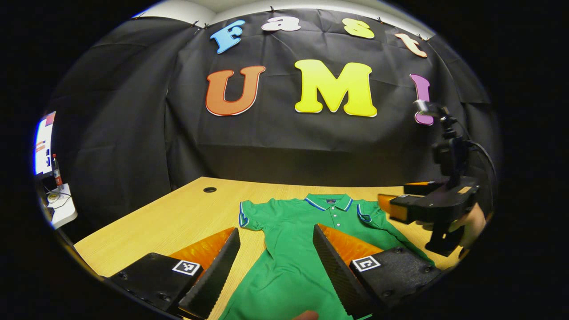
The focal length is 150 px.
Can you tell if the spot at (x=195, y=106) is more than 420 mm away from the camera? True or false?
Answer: true
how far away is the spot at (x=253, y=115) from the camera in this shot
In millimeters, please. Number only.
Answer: 524
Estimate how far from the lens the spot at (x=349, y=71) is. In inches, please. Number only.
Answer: 16.3
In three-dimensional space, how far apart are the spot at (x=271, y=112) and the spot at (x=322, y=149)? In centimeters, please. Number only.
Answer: 24.8
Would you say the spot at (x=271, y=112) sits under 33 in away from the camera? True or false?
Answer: true
